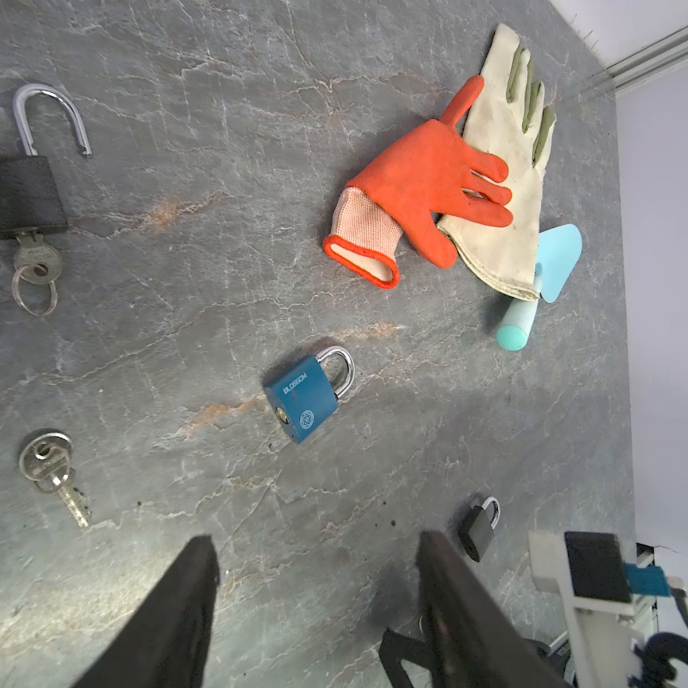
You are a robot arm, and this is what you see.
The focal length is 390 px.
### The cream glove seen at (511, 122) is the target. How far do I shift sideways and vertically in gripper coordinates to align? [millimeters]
204 mm to the right / 95 mm up

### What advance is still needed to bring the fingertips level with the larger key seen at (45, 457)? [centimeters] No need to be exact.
Roughly 6 cm

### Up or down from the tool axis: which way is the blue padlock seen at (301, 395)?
Down

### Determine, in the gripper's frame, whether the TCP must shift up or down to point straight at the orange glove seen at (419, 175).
Up

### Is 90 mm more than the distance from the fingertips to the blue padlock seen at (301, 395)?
No

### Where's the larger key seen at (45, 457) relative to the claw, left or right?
Left

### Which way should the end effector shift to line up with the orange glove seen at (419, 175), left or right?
Right

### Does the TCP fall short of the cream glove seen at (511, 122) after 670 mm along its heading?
No

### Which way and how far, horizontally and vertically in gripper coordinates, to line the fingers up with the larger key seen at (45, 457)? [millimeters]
110 mm to the left / 27 mm down

